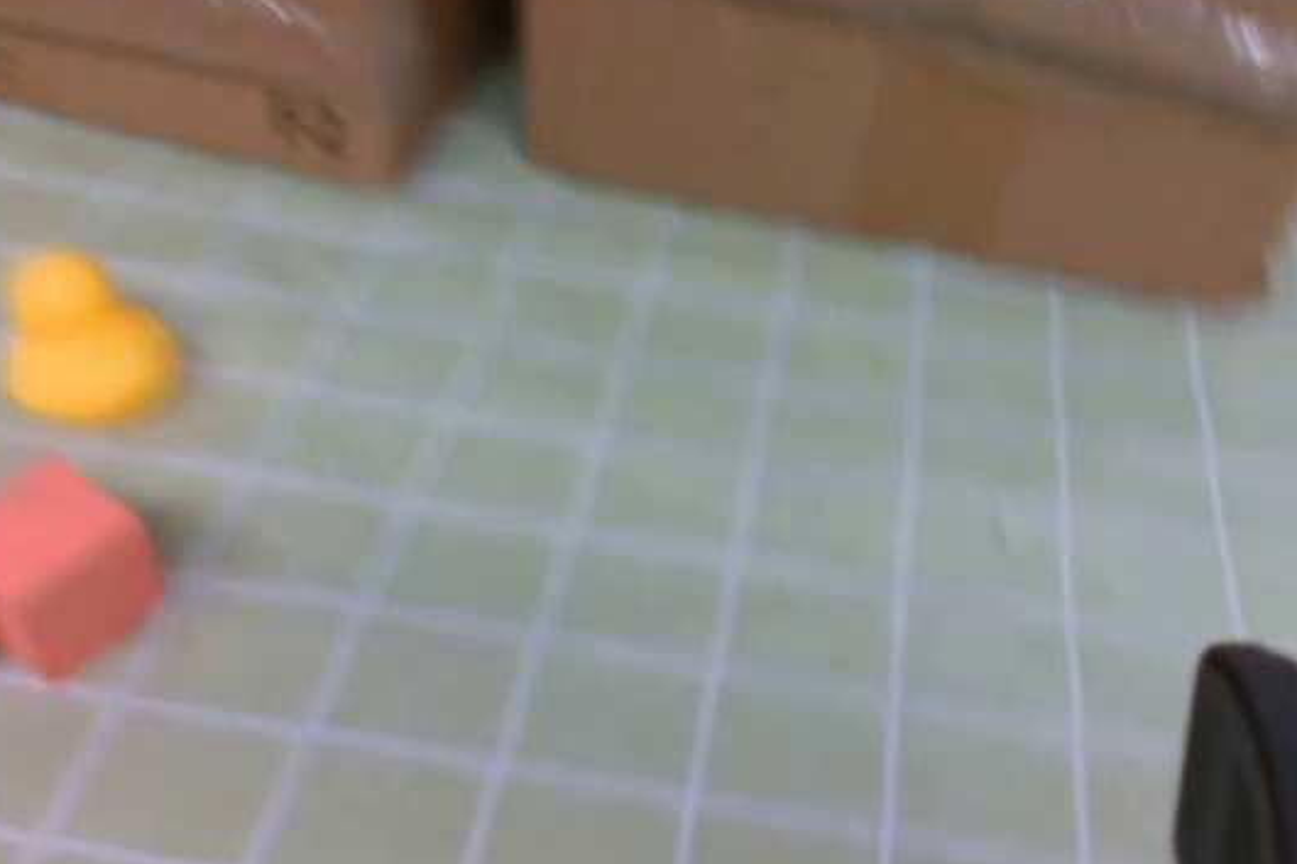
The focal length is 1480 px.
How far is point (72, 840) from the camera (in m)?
0.342
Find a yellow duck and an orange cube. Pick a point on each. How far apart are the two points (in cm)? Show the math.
Yellow duck: at (81, 346), depth ~ 43.2 cm
Orange cube: at (52, 561), depth ~ 35.6 cm
Gap across the image ~ 5.7 cm
Depth gap = 43.2 - 35.6 = 7.6 cm
Straight-line distance = sqrt(gap across the image**2 + depth gap**2) = sqrt(5.7**2 + 7.6**2) = 9.5 cm
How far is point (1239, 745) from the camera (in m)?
0.103
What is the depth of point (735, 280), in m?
0.525
